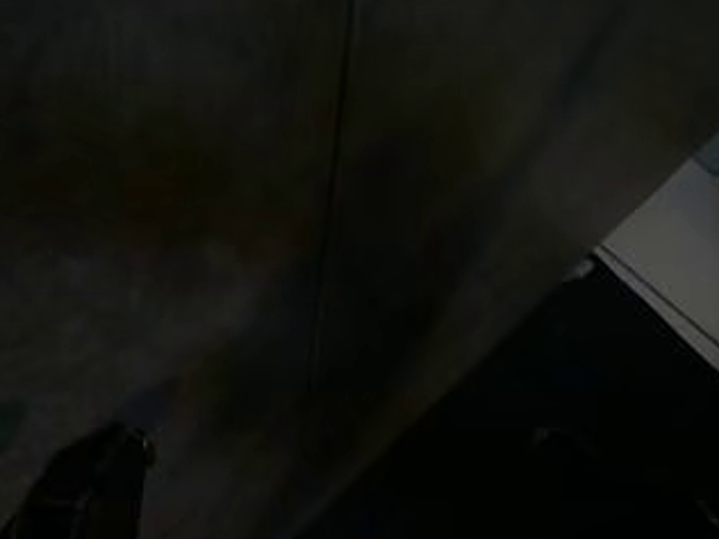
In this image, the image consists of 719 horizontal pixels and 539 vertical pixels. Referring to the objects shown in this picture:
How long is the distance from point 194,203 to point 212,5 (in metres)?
0.044

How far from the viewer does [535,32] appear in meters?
0.237

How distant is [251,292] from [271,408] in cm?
10.6

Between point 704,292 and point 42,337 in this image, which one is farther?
point 704,292

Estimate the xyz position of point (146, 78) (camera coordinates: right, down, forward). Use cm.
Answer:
(-2.8, -2.5, 12.1)

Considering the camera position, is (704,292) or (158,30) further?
(704,292)

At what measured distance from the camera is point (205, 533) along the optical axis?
15.15 inches

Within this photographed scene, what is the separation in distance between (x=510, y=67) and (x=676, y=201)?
2.463 ft

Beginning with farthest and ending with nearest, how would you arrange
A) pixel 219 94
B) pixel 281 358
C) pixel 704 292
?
pixel 704 292 > pixel 281 358 > pixel 219 94

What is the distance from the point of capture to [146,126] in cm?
12.9

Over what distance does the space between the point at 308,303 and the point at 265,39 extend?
0.396 feet

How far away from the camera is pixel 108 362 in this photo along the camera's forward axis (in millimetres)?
177

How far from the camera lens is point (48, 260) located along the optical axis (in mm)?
133

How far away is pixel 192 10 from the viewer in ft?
0.393

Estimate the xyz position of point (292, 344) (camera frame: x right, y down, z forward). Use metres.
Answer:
(-0.020, 0.022, 0.271)

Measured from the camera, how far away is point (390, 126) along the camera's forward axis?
0.205 m

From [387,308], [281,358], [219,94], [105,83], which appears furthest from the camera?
[387,308]

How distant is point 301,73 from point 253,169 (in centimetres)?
2.1

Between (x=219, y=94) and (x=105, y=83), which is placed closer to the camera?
(x=105, y=83)

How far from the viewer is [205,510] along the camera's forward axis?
0.349 m

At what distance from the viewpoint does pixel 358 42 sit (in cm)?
16.5

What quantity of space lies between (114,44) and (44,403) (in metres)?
0.081

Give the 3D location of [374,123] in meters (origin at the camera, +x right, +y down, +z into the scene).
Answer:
(0.003, -0.030, 0.196)
